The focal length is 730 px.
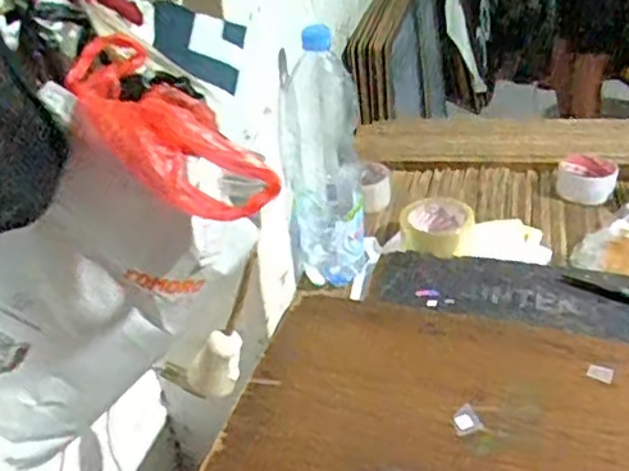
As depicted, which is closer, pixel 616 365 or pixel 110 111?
pixel 110 111

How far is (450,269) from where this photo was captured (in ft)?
3.164

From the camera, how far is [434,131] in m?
1.423

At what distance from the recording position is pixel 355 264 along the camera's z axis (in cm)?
99.6

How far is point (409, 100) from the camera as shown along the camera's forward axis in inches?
93.70

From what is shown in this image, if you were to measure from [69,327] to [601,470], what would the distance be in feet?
1.706

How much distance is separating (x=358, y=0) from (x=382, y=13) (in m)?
0.336

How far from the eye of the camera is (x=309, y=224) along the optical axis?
3.129ft

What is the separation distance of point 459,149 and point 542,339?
53.4cm

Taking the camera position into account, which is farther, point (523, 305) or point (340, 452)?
point (523, 305)

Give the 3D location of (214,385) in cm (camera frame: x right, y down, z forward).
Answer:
(-9.5, 14.3, 68.4)

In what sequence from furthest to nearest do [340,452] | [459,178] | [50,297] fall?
[459,178], [340,452], [50,297]

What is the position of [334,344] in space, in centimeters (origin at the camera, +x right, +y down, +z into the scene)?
(2.4, 12.8, 85.3)

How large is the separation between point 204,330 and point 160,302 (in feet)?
1.513

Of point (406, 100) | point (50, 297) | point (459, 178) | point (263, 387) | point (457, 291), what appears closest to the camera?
point (50, 297)

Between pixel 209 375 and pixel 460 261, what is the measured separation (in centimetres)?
42.4

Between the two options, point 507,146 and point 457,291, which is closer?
point 457,291

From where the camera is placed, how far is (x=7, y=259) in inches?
15.90

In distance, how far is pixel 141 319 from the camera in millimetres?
440

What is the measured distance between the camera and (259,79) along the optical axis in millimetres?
798

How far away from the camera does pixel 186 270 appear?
16.62 inches

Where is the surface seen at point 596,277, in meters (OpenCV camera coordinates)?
(0.353, 0.052, 0.924)

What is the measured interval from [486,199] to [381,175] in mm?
167
